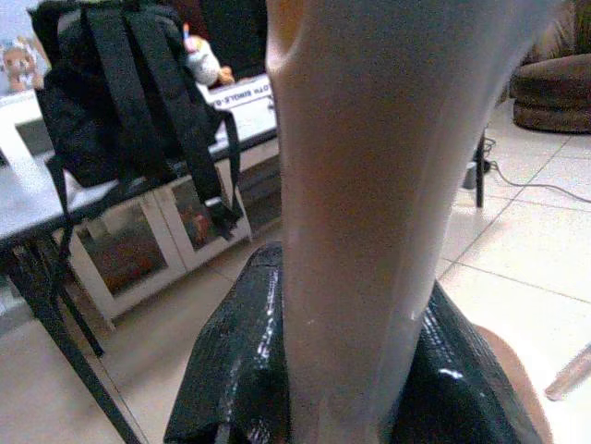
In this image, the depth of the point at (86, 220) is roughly 616 mm.
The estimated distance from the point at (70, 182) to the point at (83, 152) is 75 mm.
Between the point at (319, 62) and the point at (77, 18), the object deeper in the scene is the point at (77, 18).
